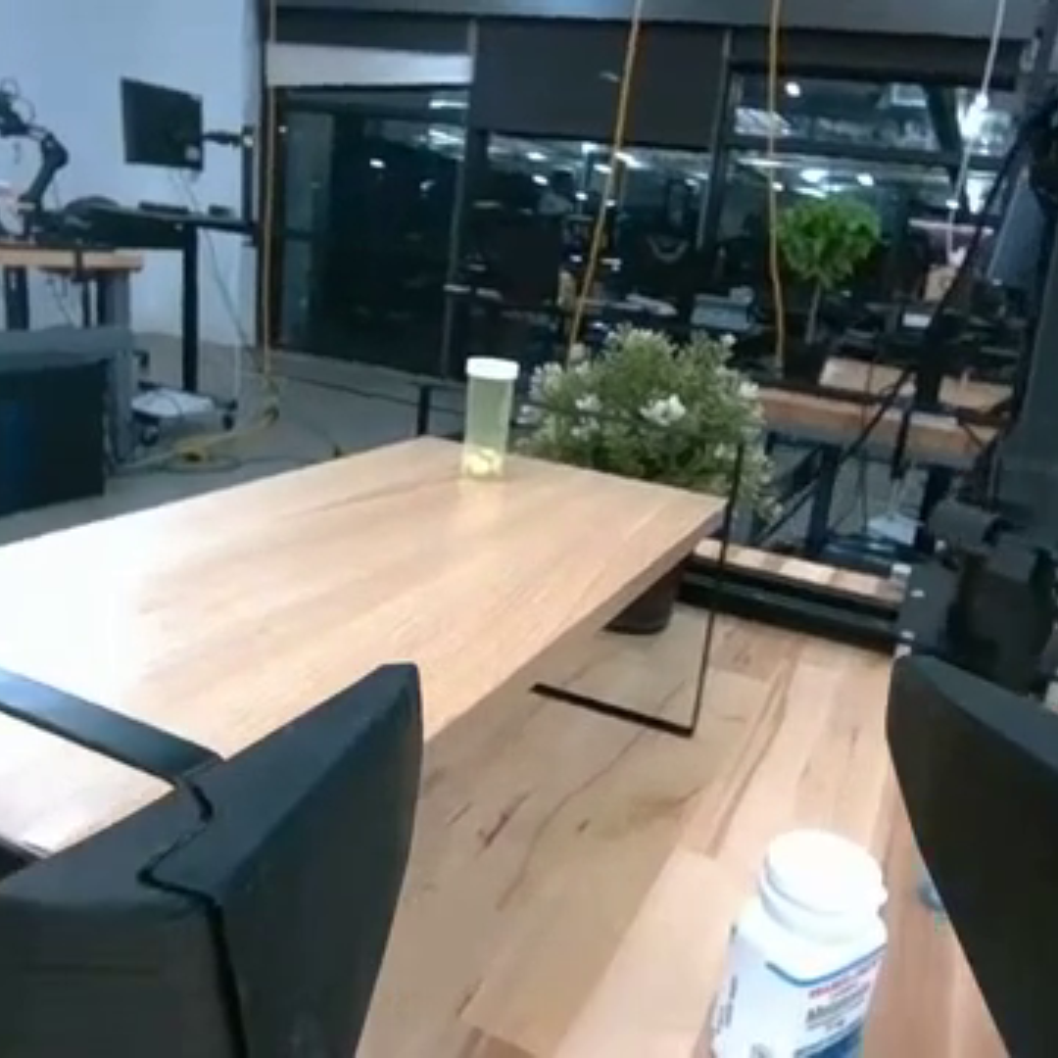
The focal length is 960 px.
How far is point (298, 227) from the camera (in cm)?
451.1
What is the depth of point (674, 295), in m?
3.999
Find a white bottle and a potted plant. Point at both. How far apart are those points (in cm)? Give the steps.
White bottle: pixel (809, 930), depth ≈ 31.1 cm
Potted plant: pixel (648, 409), depth ≈ 64.6 cm
Difference in the image plane ≈ 21.7 cm
Depth difference = 64.6 - 31.1 = 33.5 cm
Straight-line distance = sqrt(difference in the image plane^2 + depth difference^2) = sqrt(21.7^2 + 33.5^2) = 39.9 cm
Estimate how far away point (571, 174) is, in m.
4.182
